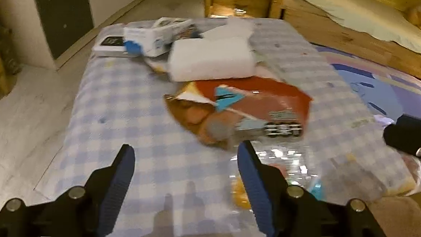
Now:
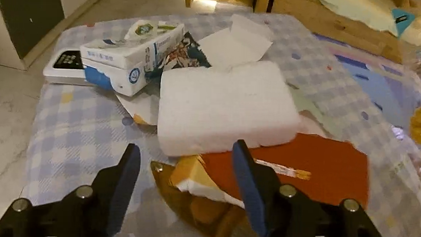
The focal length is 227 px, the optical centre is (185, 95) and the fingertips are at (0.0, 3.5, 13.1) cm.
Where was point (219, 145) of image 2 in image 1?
[204, 72]
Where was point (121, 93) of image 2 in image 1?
[149, 55]
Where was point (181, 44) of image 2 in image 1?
[188, 29]
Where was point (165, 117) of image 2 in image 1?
[174, 59]
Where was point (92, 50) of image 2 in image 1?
[132, 28]
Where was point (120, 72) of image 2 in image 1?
[149, 41]
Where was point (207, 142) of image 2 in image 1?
[197, 71]
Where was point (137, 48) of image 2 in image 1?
[160, 28]
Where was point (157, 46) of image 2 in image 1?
[173, 29]
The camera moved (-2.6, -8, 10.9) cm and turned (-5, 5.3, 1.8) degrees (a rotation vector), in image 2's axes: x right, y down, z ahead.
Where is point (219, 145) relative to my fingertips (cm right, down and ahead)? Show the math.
In image 1: (204, 72)
Lens distortion: small
Without the rotation = (204, 72) rotated by (5, -5.3, -1.8) degrees = (182, 52)
Shift in y = 52 − 145 = -93 px
Pixels from centre = 52 − 95 = -43 px
Depth = (focal length × move down − pixels from centre × move ahead) / shift = (227 × (-8) − (-43) × 10.9) / (-93) = (-1816 − (-468.7)) / (-93) = -1347.3 / (-93) = 14.5 cm
Right of the camera = (x − centre x) × depth / focal length = (219 − 185) × 14.5 / 227 = 2.2 cm
Down from the camera = (y − centre y) × depth / focal length = (145 − 95) × 14.5 / 227 = 3.2 cm
From the fingertips = (right, down, depth) − fingertips = (2.2, 3.2, 14.5) − (0.0, 3.5, 13.1) = (2.2, -0.3, 1.4) cm
Would the fingertips close on that exact spot? maybe
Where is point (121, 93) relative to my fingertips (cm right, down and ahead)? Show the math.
In image 1: (149, 55)
Lens distortion: small
Without the rotation = (149, 55) rotated by (5, -5.3, -1.8) degrees = (125, 35)
Shift in y = 35 − 93 = -58 px
Pixels from centre = 35 − 95 = -60 px
Depth = (focal length × move down − pixels from centre × move ahead) / shift = (227 × (-8) − (-60) × 10.9) / (-58) = (-1816 − (-654)) / (-58) = -1162 / (-58) = 20.0 cm
Right of the camera ≈ -5.8 cm
Down from the camera ≈ -0.2 cm
From the fingertips = (right, down, depth) − fingertips = (-5.8, -0.2, 20.0) − (0.0, 3.5, 13.1) = (-5.8, -3.7, 6.9) cm
Would the fingertips close on that exact spot? no
